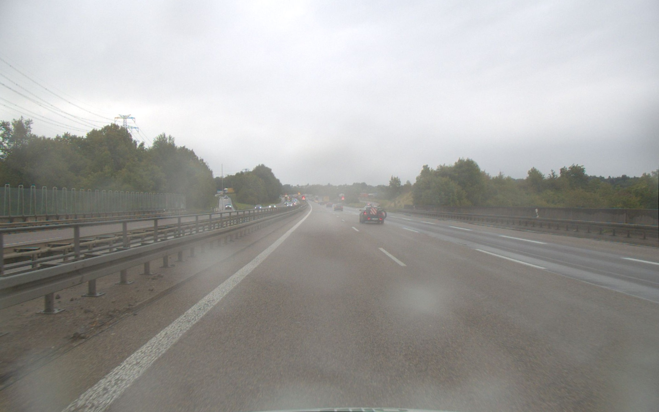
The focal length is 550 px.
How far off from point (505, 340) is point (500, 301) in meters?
2.88

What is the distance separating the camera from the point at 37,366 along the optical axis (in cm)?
517

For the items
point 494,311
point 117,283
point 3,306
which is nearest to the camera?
point 3,306

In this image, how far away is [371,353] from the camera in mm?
5981

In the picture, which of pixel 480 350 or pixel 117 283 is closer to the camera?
pixel 480 350

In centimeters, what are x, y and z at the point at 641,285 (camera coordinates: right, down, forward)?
(638, 164, 1153)

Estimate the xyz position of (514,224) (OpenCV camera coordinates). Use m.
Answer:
(13.87, 1.62, 42.78)

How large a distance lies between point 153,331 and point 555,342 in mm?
4864

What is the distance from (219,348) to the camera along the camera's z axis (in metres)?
6.07

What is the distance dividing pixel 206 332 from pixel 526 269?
10043 millimetres

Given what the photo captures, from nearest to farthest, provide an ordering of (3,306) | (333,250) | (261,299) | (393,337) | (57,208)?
1. (3,306)
2. (393,337)
3. (261,299)
4. (333,250)
5. (57,208)

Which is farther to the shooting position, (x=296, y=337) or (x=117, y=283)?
(x=117, y=283)

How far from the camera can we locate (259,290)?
10.3 m

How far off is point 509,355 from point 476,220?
163 feet

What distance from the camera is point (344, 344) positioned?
627 cm

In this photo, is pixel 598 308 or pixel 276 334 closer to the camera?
pixel 276 334

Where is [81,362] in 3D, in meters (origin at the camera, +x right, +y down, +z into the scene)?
(-2.49, 1.49, 5.44)

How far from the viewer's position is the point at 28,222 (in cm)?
4720

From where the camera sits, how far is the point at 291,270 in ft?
44.8

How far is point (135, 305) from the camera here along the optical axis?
8.20 meters

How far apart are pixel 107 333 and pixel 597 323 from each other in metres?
6.42

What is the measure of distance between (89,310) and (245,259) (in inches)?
337

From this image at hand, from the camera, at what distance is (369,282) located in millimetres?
11482
